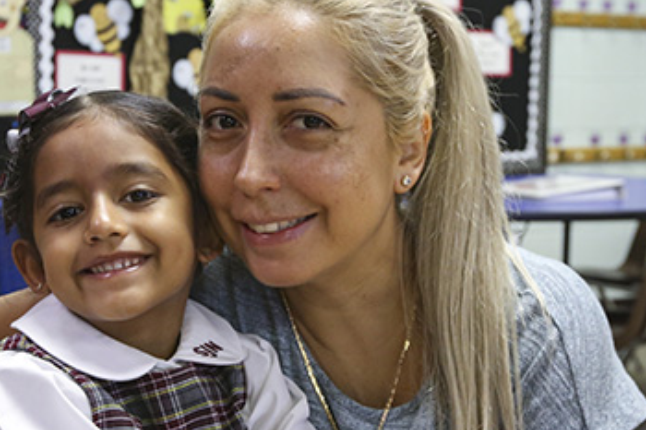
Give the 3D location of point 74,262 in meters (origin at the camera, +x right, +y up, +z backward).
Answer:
(-0.24, -0.05, -1.18)

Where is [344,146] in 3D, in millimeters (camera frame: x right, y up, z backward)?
(21, 69, -1267)

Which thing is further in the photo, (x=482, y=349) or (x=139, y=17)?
(x=139, y=17)

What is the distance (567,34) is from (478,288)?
15.6 ft

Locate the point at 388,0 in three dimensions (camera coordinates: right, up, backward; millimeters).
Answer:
(68, 224, -1323)

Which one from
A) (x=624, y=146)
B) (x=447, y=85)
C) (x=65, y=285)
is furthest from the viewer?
(x=624, y=146)

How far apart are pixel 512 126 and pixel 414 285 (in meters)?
4.38

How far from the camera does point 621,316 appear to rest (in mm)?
3858

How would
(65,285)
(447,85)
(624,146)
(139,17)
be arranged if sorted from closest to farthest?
(65,285), (447,85), (139,17), (624,146)

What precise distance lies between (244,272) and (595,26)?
4841 mm

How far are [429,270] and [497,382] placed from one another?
0.15 metres

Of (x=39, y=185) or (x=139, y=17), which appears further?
(x=139, y=17)

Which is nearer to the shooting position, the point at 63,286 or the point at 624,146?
the point at 63,286

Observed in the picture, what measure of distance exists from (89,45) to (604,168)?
2.78 m

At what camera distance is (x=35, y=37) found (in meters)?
4.37

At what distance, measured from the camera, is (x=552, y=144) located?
5889 millimetres

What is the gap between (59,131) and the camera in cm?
124

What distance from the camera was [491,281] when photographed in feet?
4.40

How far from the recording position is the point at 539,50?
576 cm

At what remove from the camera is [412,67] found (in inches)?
52.3

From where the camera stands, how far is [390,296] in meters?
1.42

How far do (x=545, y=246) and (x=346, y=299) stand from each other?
4391 mm

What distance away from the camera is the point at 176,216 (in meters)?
1.25
